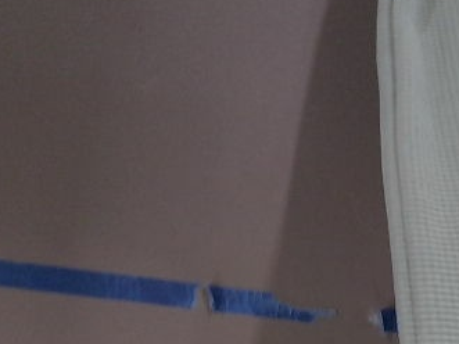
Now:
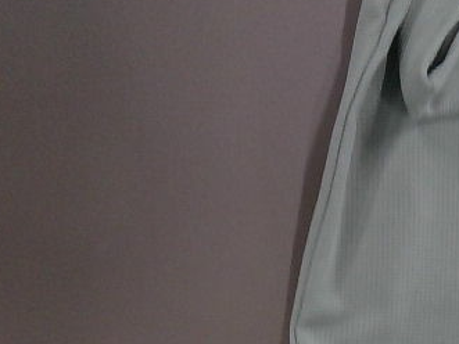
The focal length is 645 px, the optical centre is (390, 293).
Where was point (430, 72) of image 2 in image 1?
out of view
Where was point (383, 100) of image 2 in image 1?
out of view
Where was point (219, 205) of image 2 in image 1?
[283, 28]
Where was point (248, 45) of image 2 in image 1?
out of view
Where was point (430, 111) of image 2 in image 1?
out of view
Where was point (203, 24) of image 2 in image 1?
out of view
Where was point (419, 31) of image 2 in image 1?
out of view
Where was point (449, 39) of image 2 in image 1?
out of view
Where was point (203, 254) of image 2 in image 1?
[264, 86]
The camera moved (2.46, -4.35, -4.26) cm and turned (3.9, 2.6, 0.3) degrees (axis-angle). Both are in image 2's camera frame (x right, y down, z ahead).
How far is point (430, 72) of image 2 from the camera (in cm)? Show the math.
Match in image 1: out of view, so can't triangulate
Depth by eye: about 30.7 cm
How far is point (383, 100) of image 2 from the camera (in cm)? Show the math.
Match in image 1: out of view, so can't triangulate
Depth by eye: about 30.3 cm
